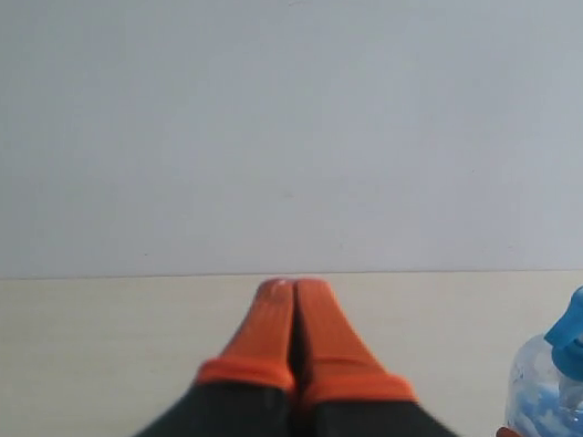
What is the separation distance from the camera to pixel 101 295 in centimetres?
66.8

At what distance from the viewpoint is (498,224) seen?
29.23 inches

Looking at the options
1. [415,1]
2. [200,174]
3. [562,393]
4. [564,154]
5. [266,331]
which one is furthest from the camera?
[564,154]

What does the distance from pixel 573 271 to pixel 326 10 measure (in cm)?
54.7

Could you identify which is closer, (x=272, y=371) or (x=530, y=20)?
(x=272, y=371)

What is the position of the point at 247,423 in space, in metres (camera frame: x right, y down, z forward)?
(-0.005, 0.025, 0.069)

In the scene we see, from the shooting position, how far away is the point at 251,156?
625mm

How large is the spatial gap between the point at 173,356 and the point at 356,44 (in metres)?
0.389

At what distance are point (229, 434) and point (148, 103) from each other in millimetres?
545

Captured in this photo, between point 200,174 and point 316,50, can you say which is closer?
point 316,50

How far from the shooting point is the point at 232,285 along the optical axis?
27.87 inches

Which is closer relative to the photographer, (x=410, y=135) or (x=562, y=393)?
(x=562, y=393)

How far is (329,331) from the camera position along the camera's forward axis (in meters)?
0.094

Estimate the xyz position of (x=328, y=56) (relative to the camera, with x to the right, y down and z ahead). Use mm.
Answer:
(39, -173, 572)

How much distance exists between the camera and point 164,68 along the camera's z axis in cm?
55.2

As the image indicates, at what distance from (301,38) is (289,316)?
19.75 inches

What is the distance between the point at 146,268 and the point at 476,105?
17.64 inches

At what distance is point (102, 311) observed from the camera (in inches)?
25.52

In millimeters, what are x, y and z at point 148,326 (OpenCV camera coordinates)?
(-163, 123, 636)

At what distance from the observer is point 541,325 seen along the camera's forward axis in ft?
2.320

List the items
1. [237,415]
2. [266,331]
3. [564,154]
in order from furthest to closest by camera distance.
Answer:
[564,154] > [266,331] > [237,415]

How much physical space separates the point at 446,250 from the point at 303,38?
36.4 centimetres

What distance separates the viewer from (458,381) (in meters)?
0.617
